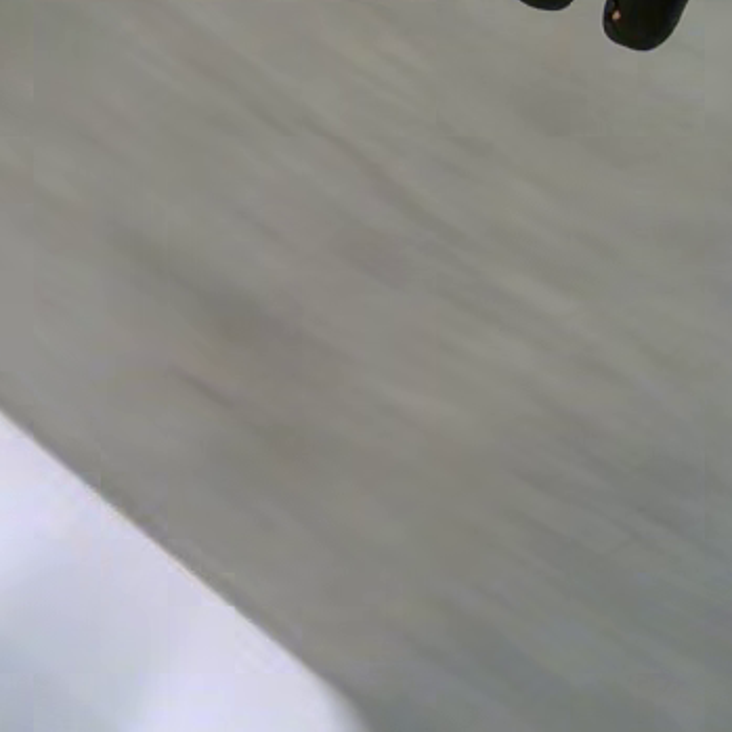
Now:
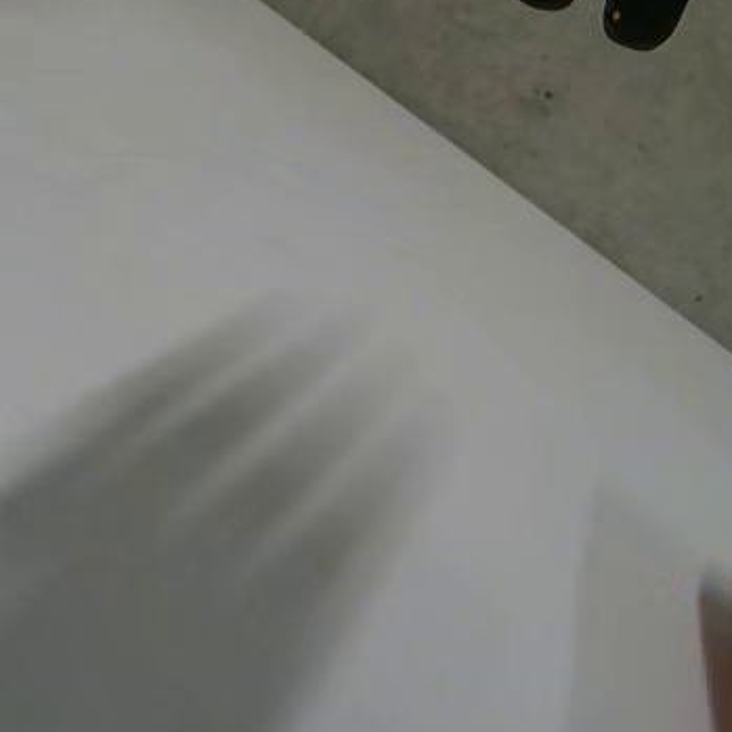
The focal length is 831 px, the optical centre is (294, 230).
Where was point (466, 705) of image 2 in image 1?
out of view
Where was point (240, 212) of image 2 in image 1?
out of view
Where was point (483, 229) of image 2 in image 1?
out of view
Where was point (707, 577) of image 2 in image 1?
out of view
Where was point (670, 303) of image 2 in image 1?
[88, 476]
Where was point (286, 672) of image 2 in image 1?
out of view
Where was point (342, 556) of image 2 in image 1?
out of view
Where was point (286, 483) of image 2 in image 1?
out of view
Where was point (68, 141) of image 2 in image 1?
out of view
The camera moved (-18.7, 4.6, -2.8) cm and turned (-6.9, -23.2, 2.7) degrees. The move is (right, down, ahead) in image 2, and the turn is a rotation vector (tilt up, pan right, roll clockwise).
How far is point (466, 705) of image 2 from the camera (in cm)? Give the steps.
In image 1: out of view, so can't triangulate
Depth ~ 23.0 cm
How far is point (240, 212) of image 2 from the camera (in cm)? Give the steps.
In image 1: out of view, so can't triangulate
Depth ~ 39.3 cm
